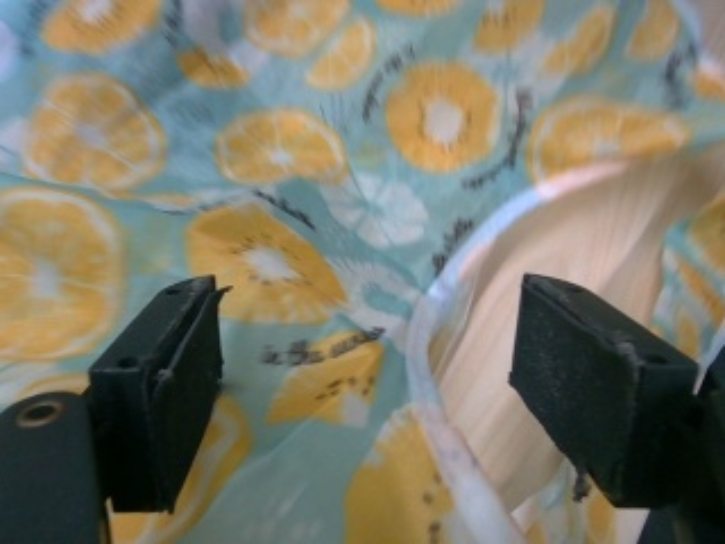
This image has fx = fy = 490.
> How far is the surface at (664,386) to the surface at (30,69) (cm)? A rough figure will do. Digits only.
25
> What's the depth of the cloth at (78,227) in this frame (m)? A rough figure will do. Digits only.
0.18
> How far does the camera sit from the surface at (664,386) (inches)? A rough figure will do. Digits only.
3
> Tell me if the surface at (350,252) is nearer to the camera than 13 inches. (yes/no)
yes
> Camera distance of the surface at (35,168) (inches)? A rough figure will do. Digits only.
8
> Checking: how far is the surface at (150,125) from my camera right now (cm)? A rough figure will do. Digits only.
21
